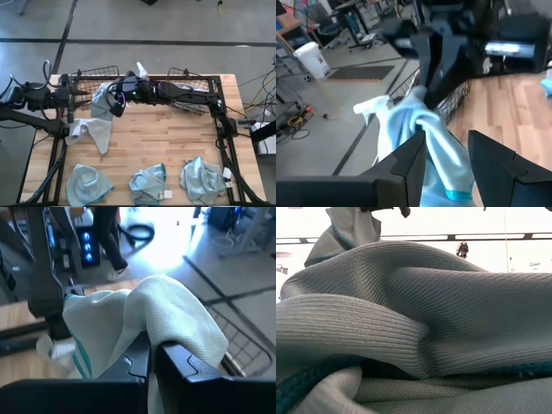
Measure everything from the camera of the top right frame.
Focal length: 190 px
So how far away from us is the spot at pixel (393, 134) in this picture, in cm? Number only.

16.5

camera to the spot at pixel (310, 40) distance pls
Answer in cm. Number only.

395.7

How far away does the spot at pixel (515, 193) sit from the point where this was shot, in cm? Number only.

5.5

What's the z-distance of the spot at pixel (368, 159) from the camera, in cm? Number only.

179.8

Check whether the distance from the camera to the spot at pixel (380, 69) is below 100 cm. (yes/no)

no

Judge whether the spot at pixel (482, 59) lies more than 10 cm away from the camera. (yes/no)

yes

